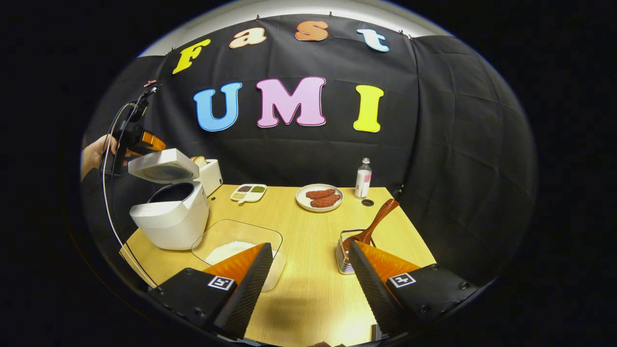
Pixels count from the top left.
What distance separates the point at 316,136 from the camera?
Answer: 0.767 metres
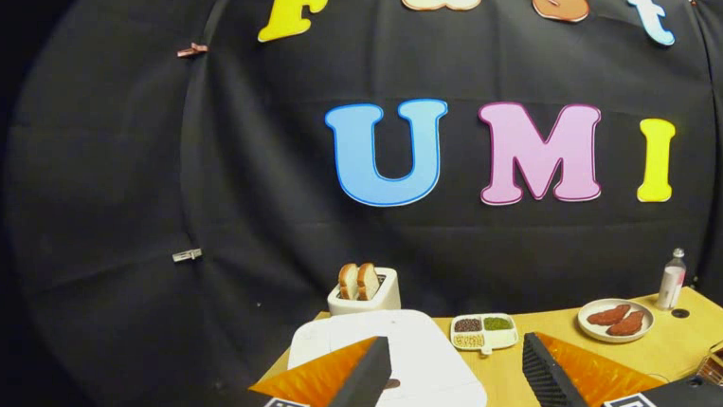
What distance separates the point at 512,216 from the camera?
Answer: 0.711 metres
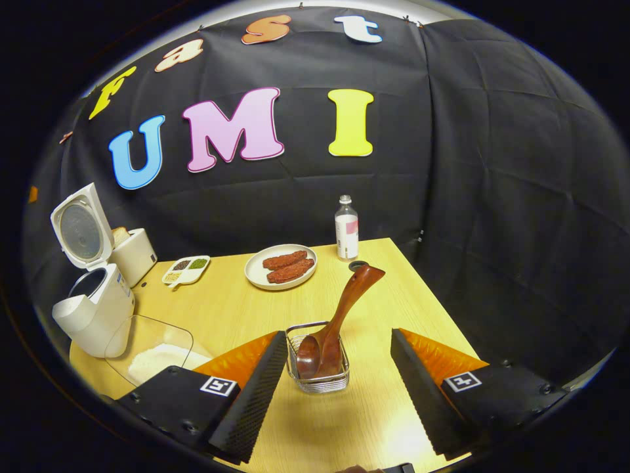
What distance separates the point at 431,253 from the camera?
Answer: 0.815 metres
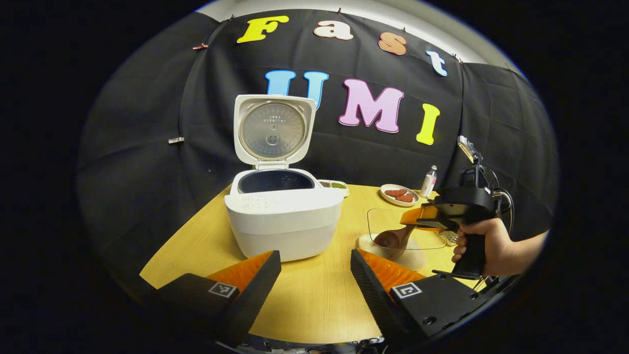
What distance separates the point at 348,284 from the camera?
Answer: 0.271 metres
